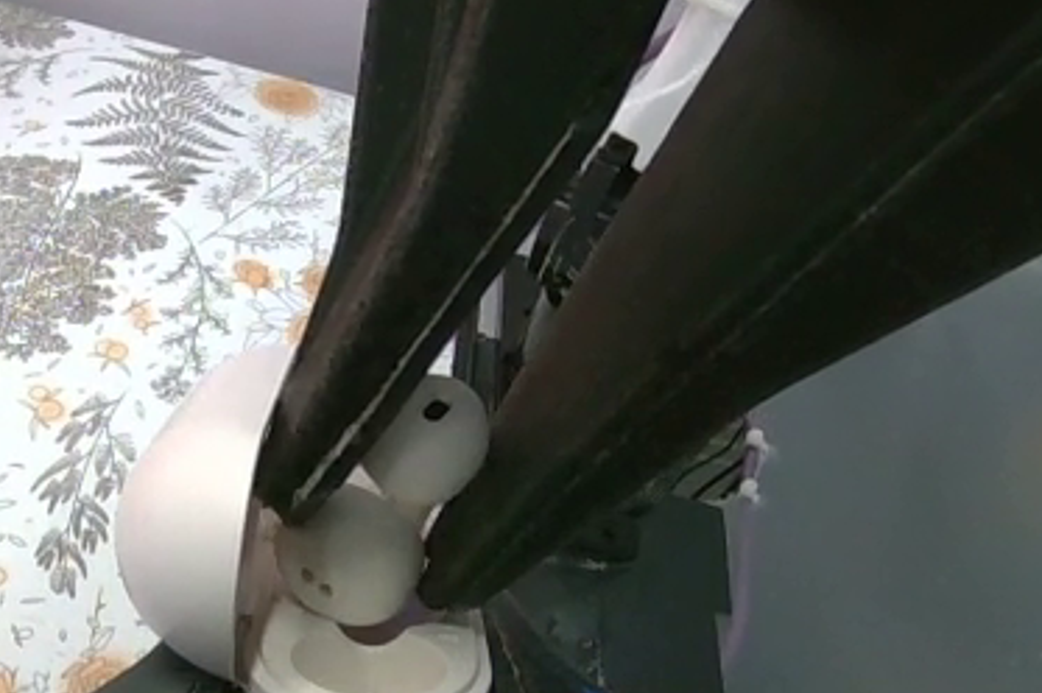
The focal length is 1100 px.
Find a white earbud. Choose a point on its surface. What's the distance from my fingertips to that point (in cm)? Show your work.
Where the fingertips would meet: at (364, 598), depth ≈ 14.9 cm
White earbud: at (350, 565), depth ≈ 11.0 cm
Forward = object depth - fingertip depth = 11.0 - 14.9 = -3.9 cm
Right of the fingertips ≈ -0.1 cm
Down from the fingertips ≈ -0.8 cm
Distance = sqrt(forward^2 + right^2 + down^2) = sqrt((-3.9)^2 + (-0.1)^2 + (-0.8)^2) = 4.0 cm
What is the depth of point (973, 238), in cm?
7.7
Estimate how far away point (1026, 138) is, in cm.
7.2
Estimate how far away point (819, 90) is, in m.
0.09
